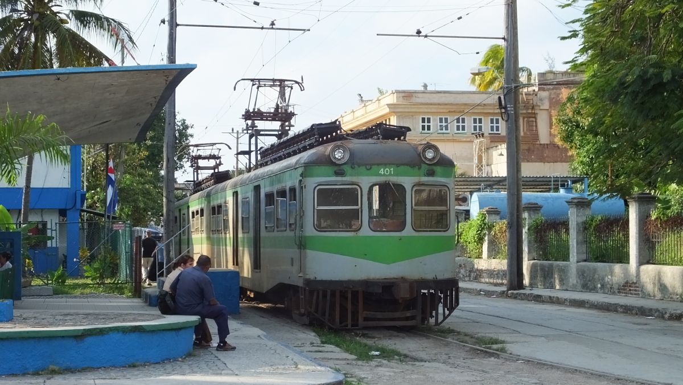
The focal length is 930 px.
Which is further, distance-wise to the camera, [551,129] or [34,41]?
[551,129]

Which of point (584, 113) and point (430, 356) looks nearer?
point (430, 356)

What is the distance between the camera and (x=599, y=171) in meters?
19.5

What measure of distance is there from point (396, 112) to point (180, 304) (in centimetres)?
5023

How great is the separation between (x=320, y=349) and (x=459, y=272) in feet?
69.4

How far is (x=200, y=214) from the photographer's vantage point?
85.3 ft

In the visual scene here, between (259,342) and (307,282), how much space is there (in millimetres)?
2169

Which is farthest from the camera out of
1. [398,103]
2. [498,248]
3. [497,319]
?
[398,103]

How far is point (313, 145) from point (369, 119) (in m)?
48.5

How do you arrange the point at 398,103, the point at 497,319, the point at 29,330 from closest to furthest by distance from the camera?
the point at 29,330, the point at 497,319, the point at 398,103

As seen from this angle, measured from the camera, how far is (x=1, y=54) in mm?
23750

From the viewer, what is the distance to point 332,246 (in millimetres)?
14703

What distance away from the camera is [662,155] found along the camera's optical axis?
1670 cm

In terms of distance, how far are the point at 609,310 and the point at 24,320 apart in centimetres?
1276

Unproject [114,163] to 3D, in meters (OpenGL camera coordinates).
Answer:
(-10.57, 1.34, -43.34)

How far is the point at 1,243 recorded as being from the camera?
1839cm

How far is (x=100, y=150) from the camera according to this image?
142ft

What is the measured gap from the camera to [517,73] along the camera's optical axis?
24.8 m

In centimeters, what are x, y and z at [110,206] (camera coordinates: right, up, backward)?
(-579, -35, -2338)

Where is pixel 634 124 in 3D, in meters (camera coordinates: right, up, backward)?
(5.19, 1.21, -16.53)

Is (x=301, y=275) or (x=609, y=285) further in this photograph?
(x=609, y=285)

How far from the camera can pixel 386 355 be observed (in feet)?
40.6

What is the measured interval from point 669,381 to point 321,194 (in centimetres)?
648
